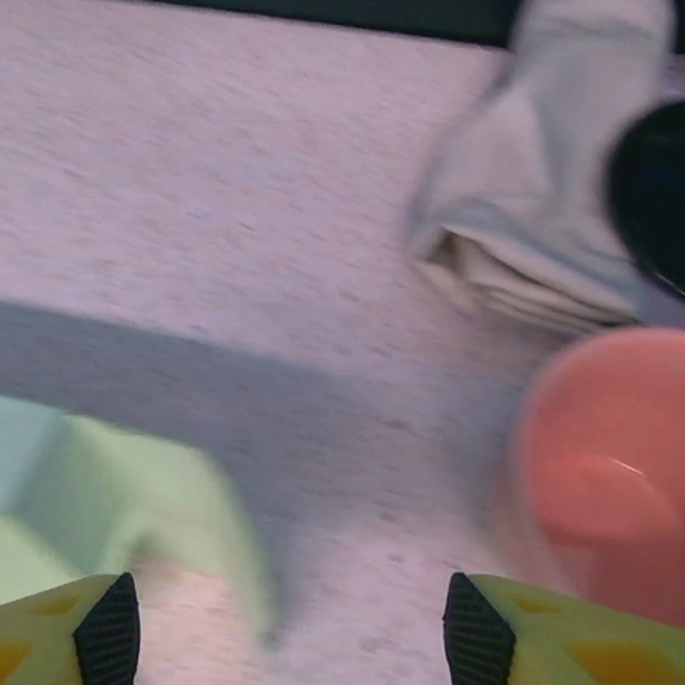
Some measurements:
1. The paper box @ (x=33, y=482) is fixed. To meet it, should the pink bowl @ (x=654, y=482) go farther from the camera or closer to the camera? Reply with one of those two words.
Closer.
2. Against the pink bowl @ (x=654, y=482), is the paper box @ (x=33, y=482) positioned right or left in this shot?
Left.
